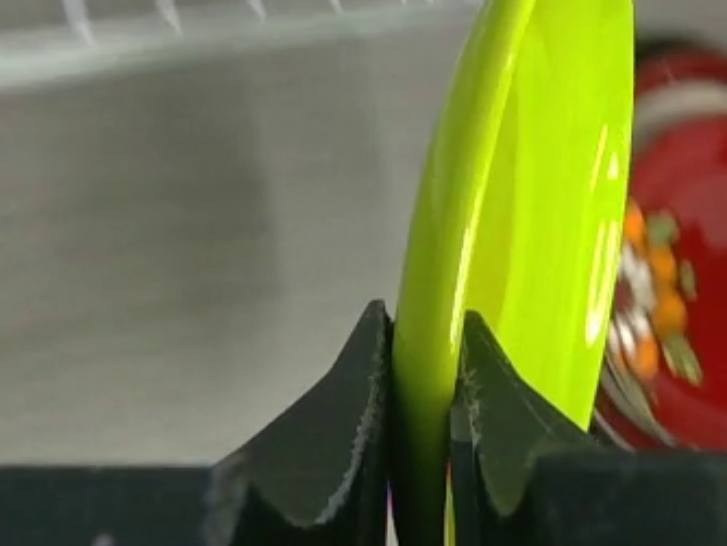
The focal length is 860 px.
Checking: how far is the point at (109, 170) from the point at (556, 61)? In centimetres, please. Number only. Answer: 17.1
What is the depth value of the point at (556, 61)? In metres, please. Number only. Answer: 0.193
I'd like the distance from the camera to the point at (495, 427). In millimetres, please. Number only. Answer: 89
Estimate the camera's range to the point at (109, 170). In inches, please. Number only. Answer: 11.9
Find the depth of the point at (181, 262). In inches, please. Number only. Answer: 12.2
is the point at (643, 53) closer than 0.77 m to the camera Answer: yes
